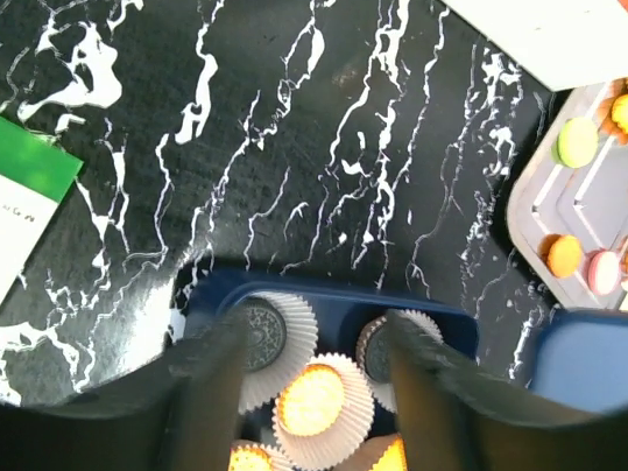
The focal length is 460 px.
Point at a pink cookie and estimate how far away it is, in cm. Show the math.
Pixel: (604, 275)
Endpoints: (603, 251), (603, 295)
Size in pixels = 295 - 251 = 44 px
Actual size ≈ 4.7 cm
Depth = focal length × actual size / size in pixels = 460 × 4.7 / 44 = 49.1 cm
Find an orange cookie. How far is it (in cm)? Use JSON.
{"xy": [564, 253], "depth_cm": 42.1}
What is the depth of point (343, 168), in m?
0.31
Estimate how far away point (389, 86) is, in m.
0.32
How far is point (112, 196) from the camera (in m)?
0.24
